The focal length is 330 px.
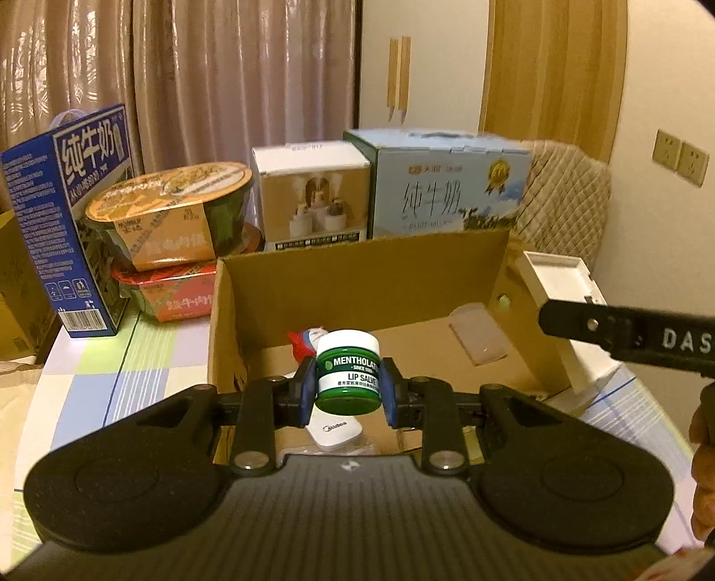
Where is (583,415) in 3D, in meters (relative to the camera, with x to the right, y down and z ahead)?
(0.271, 0.153, 0.295)

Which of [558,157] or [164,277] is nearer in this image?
[164,277]

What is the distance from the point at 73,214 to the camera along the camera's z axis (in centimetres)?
27.1

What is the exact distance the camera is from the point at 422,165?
0.390 m

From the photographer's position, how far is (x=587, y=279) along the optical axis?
0.199 meters

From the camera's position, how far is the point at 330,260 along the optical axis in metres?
0.325

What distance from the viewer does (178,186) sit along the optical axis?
12.86 inches

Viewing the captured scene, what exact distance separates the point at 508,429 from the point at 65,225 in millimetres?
419

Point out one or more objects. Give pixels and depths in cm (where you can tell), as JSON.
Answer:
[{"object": "dark blue milk carton", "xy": [67, 224], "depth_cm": 26.7}, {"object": "white Midea remote", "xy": [336, 432], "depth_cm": 25.3}, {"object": "light blue milk case", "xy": [447, 188], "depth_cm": 42.2}, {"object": "red-and-white tube", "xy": [309, 341]}, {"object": "open cardboard box", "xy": [367, 273], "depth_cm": 34.6}, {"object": "white product box", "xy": [313, 192], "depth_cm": 37.3}]

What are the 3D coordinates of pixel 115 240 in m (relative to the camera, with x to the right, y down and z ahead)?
(-0.255, -0.047, 0.295)

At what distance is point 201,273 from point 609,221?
1000 millimetres

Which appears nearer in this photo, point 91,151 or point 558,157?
point 91,151

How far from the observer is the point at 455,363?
14.45 inches

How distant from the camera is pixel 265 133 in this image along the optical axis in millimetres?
1194

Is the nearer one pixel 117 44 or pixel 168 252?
pixel 168 252

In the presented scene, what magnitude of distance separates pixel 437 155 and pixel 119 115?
1.531 ft

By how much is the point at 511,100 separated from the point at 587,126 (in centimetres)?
27.9

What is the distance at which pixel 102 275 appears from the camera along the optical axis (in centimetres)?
34.4
